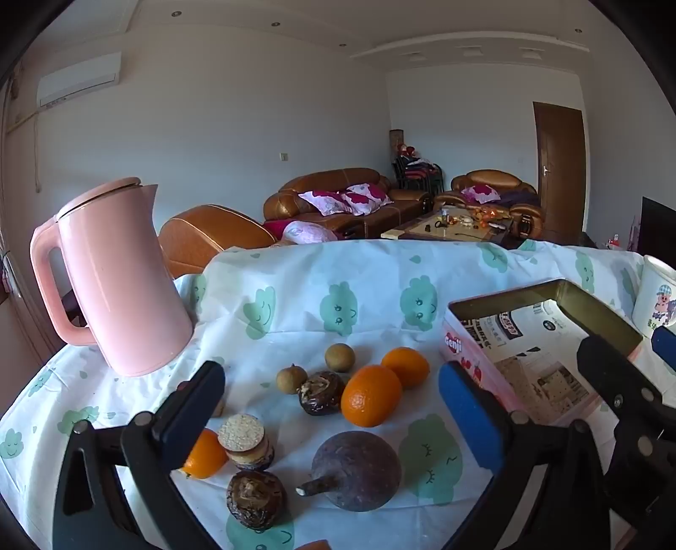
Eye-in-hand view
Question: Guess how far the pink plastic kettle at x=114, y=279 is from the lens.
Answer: Roughly 0.20m from the viewpoint.

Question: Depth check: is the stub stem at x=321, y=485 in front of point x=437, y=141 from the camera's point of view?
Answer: yes

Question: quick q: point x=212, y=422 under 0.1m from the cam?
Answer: no

